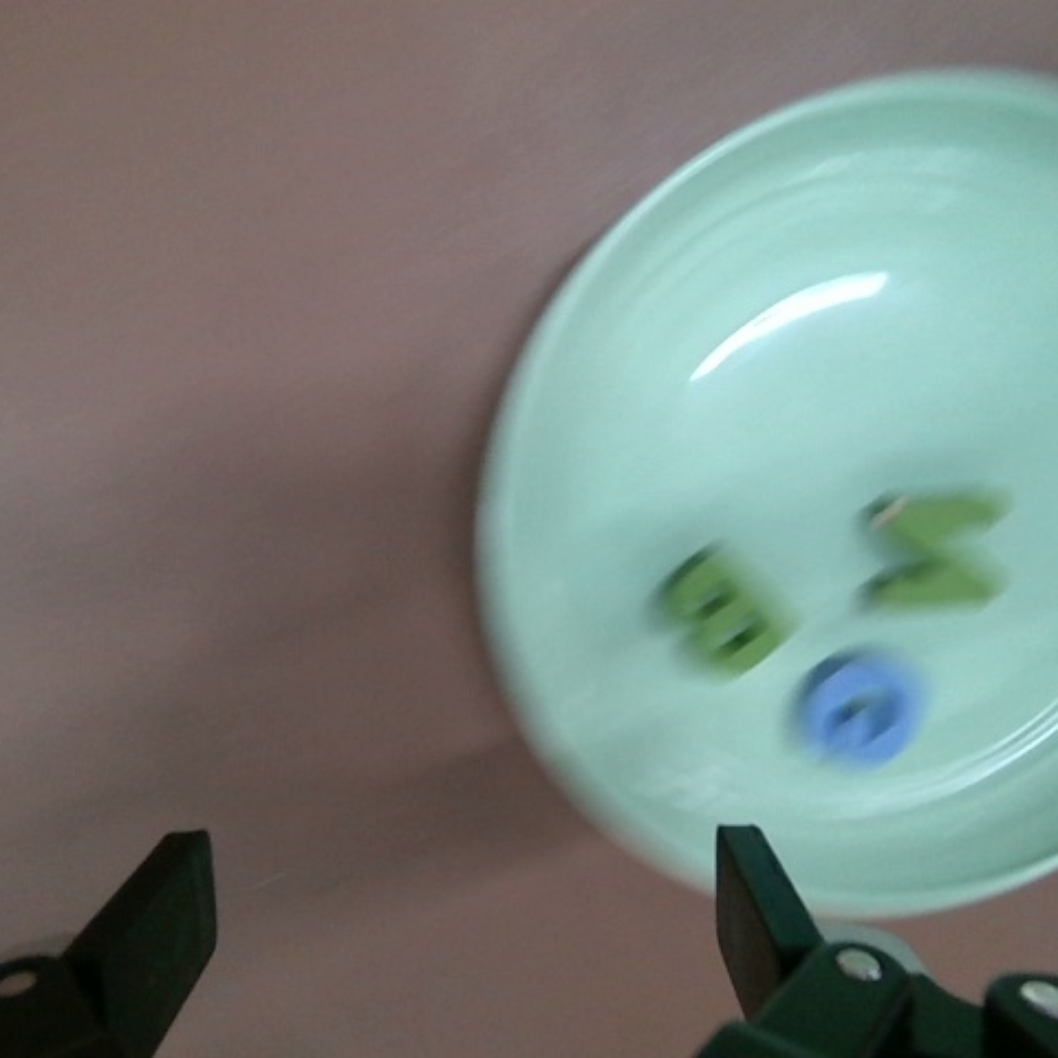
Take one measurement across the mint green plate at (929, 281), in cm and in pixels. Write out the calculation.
Physical span ≈ 19.7 cm
Edge pixels: (849, 89), (849, 911)
Apparent span = 911 − 89 = 822 px
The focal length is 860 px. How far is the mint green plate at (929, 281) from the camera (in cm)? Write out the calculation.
Distance = focal length × physical span / apparent span = 860 × 19.7 / 822 = 20.6 cm
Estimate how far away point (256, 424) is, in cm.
21.5
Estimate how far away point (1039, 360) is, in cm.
21.2
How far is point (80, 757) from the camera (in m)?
0.23
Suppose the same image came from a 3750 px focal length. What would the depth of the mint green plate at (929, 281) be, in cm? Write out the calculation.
Distance = focal length × physical span / apparent span = 3750 × 19.7 / 822 = 89.9 cm
